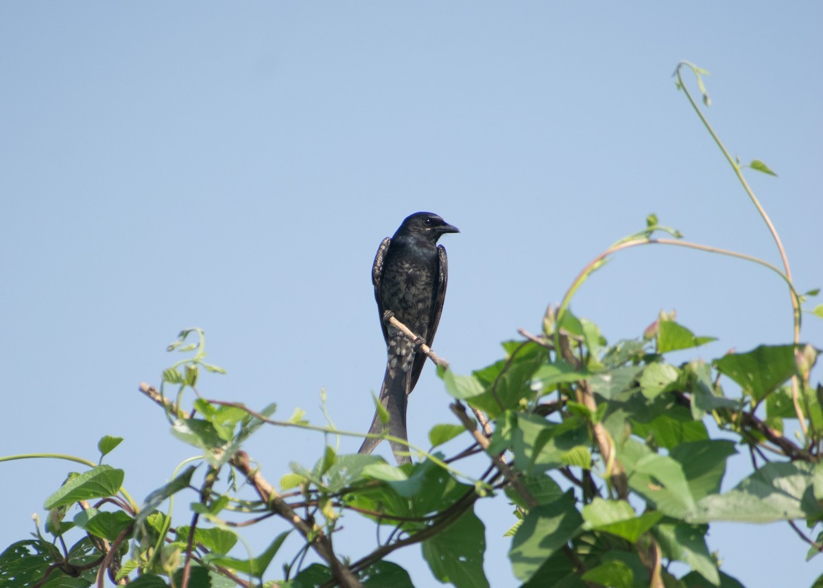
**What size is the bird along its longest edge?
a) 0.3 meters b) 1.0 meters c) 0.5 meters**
a) 0.3 meters

